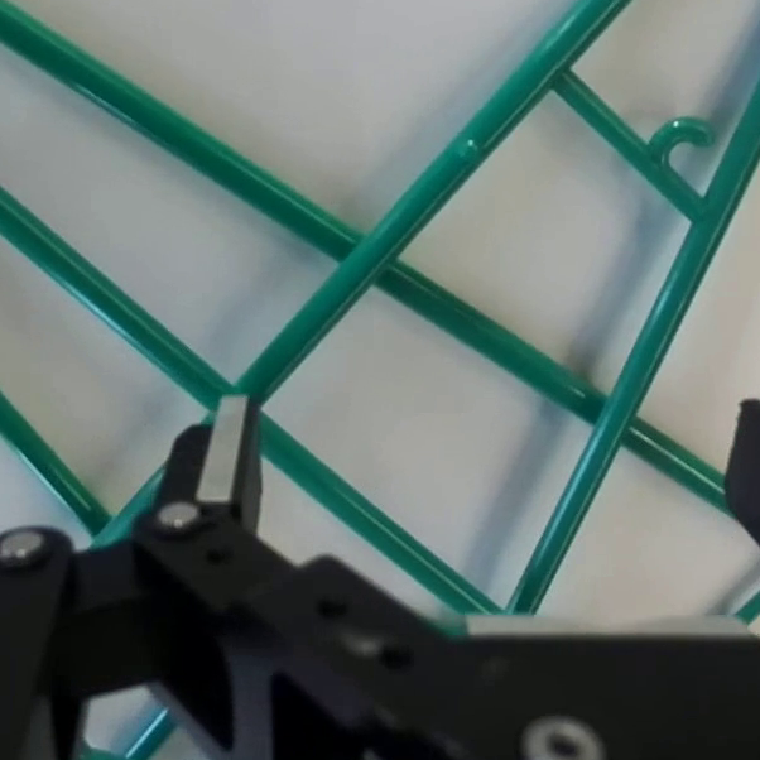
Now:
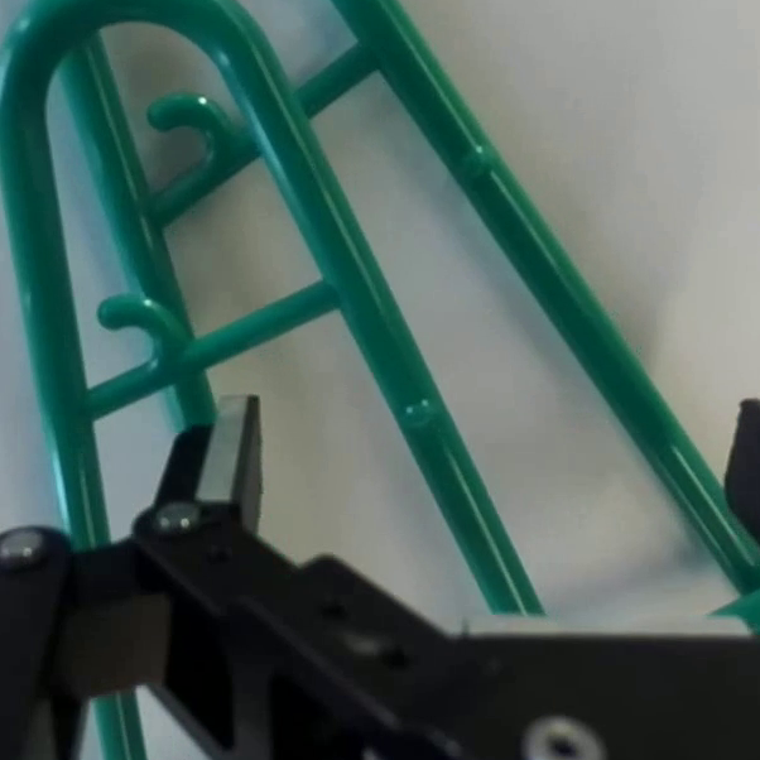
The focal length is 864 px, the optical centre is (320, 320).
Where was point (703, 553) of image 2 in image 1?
[305, 245]
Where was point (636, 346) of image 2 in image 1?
[171, 95]
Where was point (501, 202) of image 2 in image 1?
out of view
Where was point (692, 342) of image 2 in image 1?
[212, 76]
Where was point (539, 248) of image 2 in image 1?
[37, 41]
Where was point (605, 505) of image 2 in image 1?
[211, 233]
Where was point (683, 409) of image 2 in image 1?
[234, 134]
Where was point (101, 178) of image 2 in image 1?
out of view
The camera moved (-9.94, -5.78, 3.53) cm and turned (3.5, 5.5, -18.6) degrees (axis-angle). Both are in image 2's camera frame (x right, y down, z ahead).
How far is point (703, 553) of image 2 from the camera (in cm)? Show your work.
Same point in image 1: (305, 245)
Lens distortion: small
Without the rotation = (305, 245) rotated by (-3.5, -5.5, 18.6) degrees = (240, 283)
Parallax in x = 240 − 703 = -463 px
Pixels from centre = 240 − 320 = -80 px
Depth = (focal length × move right − pixels from centre × move ahead) ÷ parallax = (864 × (-9.94) − (-80) × 3.53) ÷ (-463) = (-8588.16 − (-282.4)) ÷ (-463) = -8305.76 ÷ (-463) = 17.9 cm
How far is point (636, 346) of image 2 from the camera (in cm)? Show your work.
Same point in image 1: (171, 95)
Lens distortion: small
Without the rotation = (171, 95) rotated by (-3.5, -5.5, 18.6) degrees = (160, 97)
Parallax in x = 160 − 636 = -476 px
Pixels from centre = 160 − 320 = -160 px
Depth = (focal length × move right − pixels from centre × move ahead) ÷ parallax = (864 × (-9.94) − (-160) × 3.53) ÷ (-476) = (-8588.16 − (-564.8)) ÷ (-476) = -8023.36 ÷ (-476) = 16.9 cm
